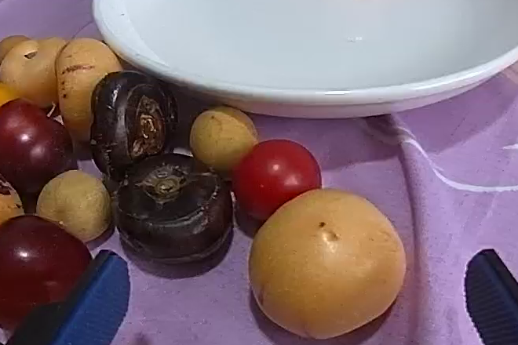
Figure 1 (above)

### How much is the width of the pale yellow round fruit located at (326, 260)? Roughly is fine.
2 inches

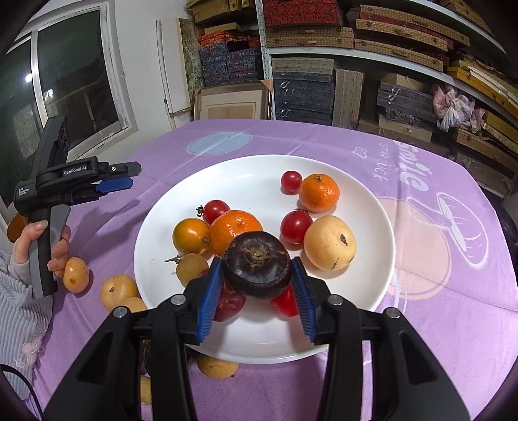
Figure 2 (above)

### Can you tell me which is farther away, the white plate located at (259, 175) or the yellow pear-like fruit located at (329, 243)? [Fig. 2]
The white plate

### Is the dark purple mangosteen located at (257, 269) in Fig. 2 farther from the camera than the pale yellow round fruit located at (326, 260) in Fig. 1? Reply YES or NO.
NO

